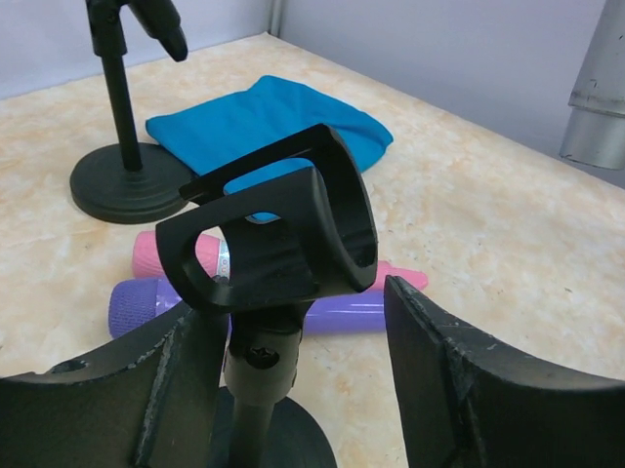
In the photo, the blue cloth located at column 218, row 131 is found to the left of the gripper.
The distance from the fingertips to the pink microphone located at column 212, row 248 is 18.0 cm.
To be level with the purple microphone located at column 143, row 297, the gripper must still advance 5.9 cm.
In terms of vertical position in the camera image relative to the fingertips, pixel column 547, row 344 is further down.
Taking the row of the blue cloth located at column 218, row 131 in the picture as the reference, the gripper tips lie below it.
